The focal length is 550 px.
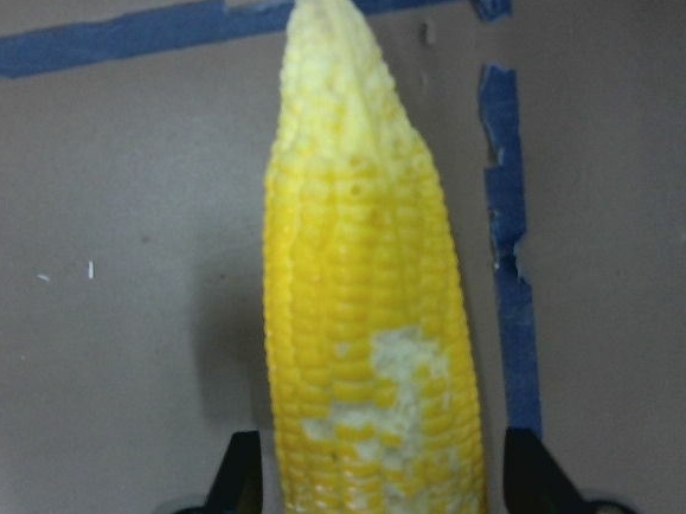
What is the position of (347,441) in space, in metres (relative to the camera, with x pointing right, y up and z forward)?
(0.001, -0.037, 0.109)

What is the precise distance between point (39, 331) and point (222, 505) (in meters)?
0.078

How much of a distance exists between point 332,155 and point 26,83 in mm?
86

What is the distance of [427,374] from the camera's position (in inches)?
4.30

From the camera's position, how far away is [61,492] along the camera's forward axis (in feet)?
0.542

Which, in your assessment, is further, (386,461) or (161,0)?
(161,0)

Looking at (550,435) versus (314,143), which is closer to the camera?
(314,143)

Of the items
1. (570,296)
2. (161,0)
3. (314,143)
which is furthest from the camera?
(570,296)

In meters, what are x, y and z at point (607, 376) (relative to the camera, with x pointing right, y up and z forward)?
(0.076, -0.034, 0.159)

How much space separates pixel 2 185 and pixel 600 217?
0.516 feet

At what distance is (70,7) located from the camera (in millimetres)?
131

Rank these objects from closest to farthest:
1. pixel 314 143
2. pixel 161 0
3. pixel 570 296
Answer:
pixel 314 143
pixel 161 0
pixel 570 296

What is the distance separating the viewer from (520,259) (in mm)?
150

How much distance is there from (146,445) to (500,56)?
14.6 centimetres

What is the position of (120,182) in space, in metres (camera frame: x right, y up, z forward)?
(-0.058, 0.019, 0.142)

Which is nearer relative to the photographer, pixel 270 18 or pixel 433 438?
pixel 433 438

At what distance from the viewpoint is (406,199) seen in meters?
0.107

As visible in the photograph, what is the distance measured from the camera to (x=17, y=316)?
151 millimetres

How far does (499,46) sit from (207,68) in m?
0.072

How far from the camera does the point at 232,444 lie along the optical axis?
0.455ft

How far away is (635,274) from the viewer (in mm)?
151

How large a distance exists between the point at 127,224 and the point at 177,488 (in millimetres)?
82

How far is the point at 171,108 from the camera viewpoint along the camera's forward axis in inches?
5.42
